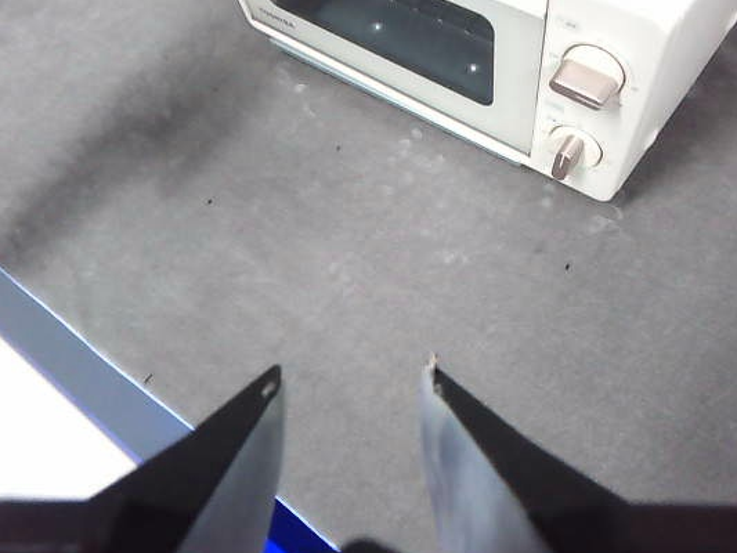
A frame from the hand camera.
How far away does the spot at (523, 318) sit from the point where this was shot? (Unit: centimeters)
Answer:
approx. 46 cm
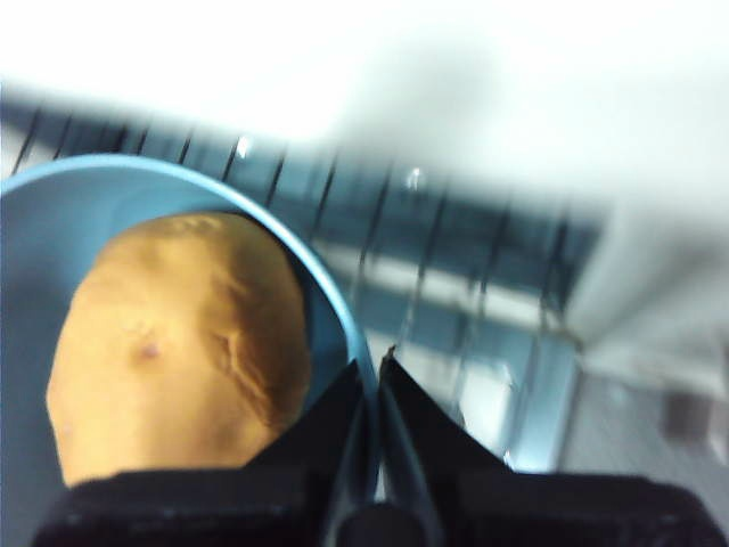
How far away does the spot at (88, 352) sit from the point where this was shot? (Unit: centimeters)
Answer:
approx. 11 cm
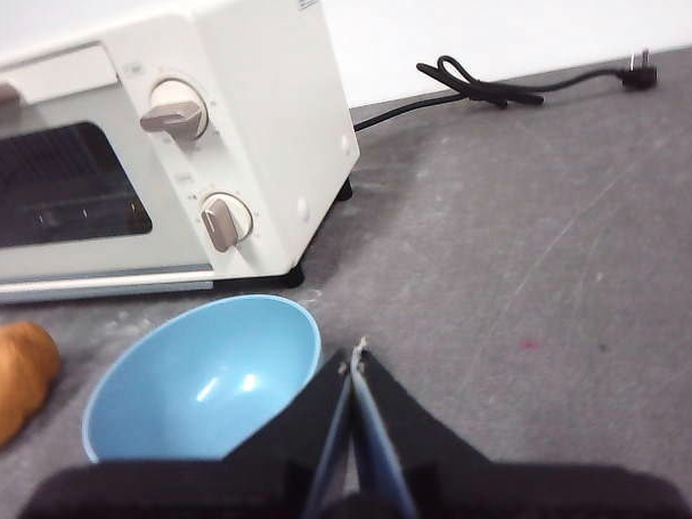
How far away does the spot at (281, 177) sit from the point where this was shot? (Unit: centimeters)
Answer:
approx. 36 cm
